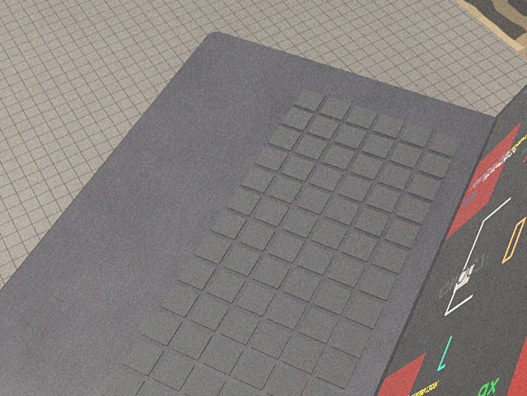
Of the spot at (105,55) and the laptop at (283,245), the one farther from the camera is the spot at (105,55).
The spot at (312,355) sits 0.40 m from the camera.
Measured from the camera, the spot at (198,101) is 0.52 m away.
